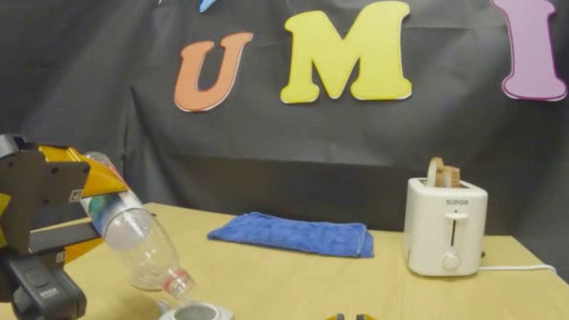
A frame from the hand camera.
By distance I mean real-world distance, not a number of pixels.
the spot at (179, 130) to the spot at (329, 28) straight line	24.1 inches
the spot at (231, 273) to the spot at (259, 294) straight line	3.6 inches
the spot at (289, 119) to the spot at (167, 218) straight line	19.0 inches
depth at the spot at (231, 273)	18.7 inches
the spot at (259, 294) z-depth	15.8 inches
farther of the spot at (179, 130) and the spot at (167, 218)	The spot at (179, 130)
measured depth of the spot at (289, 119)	31.9 inches
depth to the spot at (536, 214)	19.1 inches
